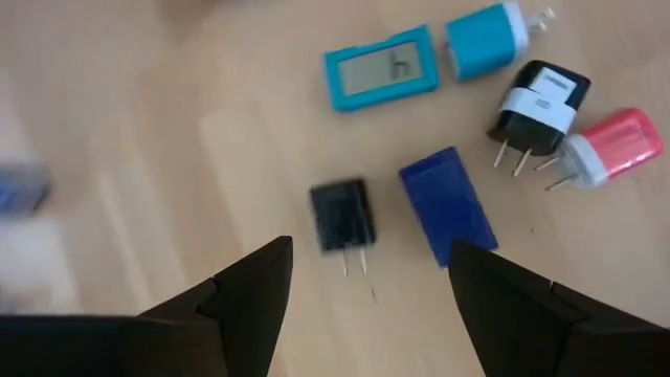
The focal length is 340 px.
If the photo is trimmed a little at a time from the top, which of the black-and-white charger at <536, 103> or the blue charger at <487, 39> gets cut off first?
1) the blue charger
2) the black-and-white charger

1

If the image were mirrored left-to-right, which side would the pink-red charger at <613, 147> be on relative to the small black charger at <342, 214>, left or right?
1) right
2) left

2

If the camera had to dodge the pink-red charger at <613, 147>, which way should it dodge, right or left?
1) right
2) left

2

Starting above the small black charger at <342, 214>, does the gripper need to move left in the image to reach the black-and-white charger at <536, 103>?
1) no
2) yes

1

If a loop walks image rows from top to bottom, which of the small black charger at <342, 214> or the teal display does it hit first?
1) the small black charger
2) the teal display

2

If this image were projected onto a thin screen and watched from in front of the screen, would the teal display appear to the left or right of the blue charger at <487, 39>?
1) right
2) left

2

